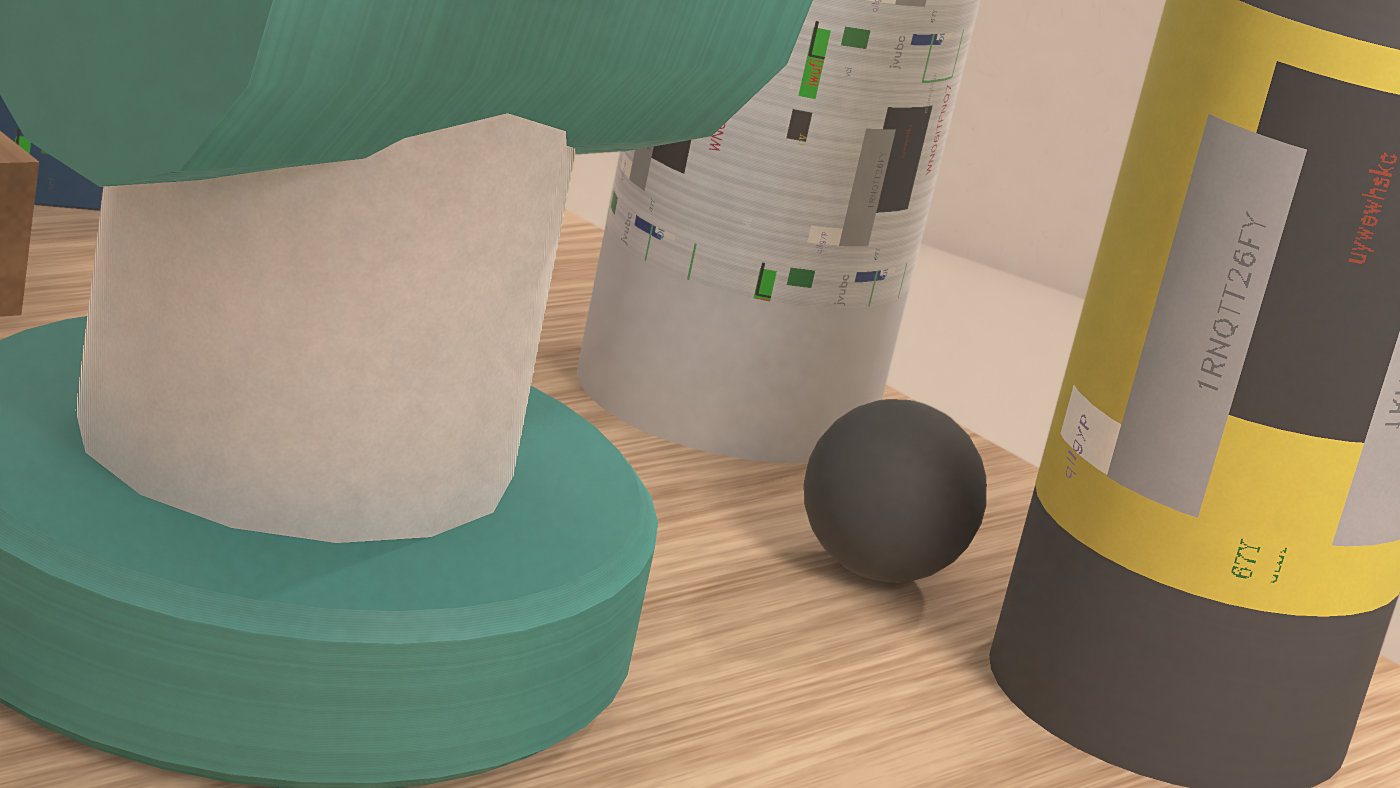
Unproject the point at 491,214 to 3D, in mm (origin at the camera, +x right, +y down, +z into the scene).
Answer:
(-36, -31, 451)

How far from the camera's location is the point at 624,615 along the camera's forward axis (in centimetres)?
48.5

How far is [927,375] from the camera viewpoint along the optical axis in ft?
10.694

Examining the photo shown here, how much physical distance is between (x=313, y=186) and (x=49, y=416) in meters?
0.084

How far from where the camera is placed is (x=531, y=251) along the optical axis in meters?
0.466

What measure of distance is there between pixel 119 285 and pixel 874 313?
21.8cm

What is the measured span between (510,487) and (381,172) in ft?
0.275

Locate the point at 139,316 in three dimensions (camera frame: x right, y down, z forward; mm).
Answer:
(-97, -13, 458)

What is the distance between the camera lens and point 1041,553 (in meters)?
0.530

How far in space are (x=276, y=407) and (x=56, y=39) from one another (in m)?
0.071

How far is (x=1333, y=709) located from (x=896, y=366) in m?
2.750

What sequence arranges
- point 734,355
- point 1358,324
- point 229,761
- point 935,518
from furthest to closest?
1. point 734,355
2. point 935,518
3. point 1358,324
4. point 229,761

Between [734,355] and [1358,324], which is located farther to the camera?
[734,355]

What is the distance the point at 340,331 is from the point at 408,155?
33 mm

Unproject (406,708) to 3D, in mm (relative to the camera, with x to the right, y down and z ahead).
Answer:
(-50, 53, 448)

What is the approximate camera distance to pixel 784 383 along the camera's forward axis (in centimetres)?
62.2

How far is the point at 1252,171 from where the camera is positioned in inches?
18.88

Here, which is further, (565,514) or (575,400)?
(575,400)

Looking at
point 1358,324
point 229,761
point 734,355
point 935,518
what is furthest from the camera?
point 734,355

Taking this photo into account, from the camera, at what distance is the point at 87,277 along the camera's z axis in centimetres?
65.1

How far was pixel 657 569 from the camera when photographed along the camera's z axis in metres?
0.562

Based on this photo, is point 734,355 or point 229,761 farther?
point 734,355

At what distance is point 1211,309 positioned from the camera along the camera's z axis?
48.9 centimetres
